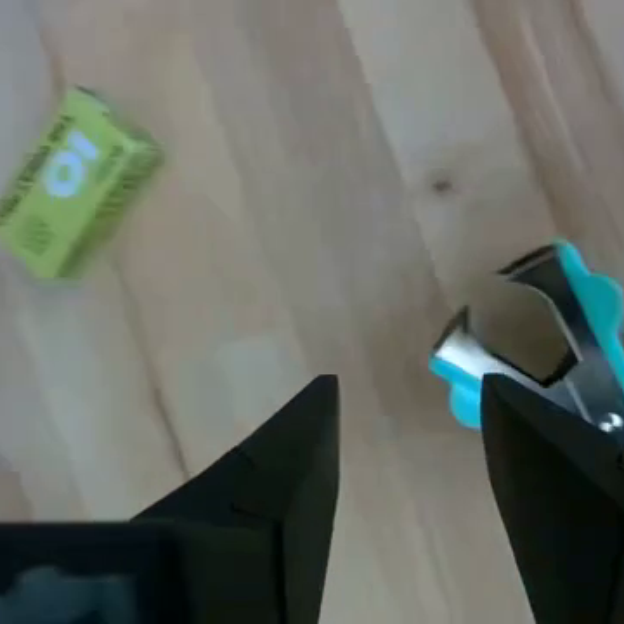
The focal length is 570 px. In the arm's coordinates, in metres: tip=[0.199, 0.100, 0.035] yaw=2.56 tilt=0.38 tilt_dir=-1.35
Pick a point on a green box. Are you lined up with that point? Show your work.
Green box: pixel (89, 167)
Where the gripper would land: (440, 380)
Gap right in the image ≈ -0.100 m
Gap up in the image ≈ 0.053 m
Image right, in the arm's axes = (cos(yaw), sin(yaw)) = (cos(2.56), sin(2.56)) = (-0.836, 0.549)
Image up, in the arm's axes = (-sin(yaw), cos(yaw)) = (-0.549, -0.836)
Move = gap right * image right + gap up * image up = -0.100 * (-0.836, 0.549) + 0.053 * (-0.549, -0.836) = (0.055, -0.099) m
New position = tip + move = (0.199, 0.100) + (0.055, -0.099) = (0.254, 0.001) m
Distance to move = sqrt(0.055^2 + (-0.099)^2) = 0.113 m
Lined up (within 0.02 m)? 0.113 >= 0.02, so no
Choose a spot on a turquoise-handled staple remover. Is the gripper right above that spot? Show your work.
Turquoise-handled staple remover: pixel (593, 387)
Where the gripper would land: (440, 380)
Gap right in the image ≈ 0.033 m
Gap up in the image ≈ -0.001 m
Image right, in the arm's axes = (cos(yaw), sin(yaw)) = (cos(2.56), sin(2.56)) = (-0.836, 0.549)
Image up, in the arm's axes = (-sin(yaw), cos(yaw)) = (-0.549, -0.836)
Move = gap right * image right + gap up * image up = 0.033 * (-0.836, 0.549) + (-0.001) * (-0.549, -0.836) = (-0.027, 0.019) m
New position = tip + move = (0.199, 0.100) + (-0.027, 0.019) = (0.172, 0.119) m
Distance to move = sqrt((-0.027)^2 + 0.019^2) = 0.033 m
Lined up (within 0.02 m)? 0.033 >= 0.02, so no
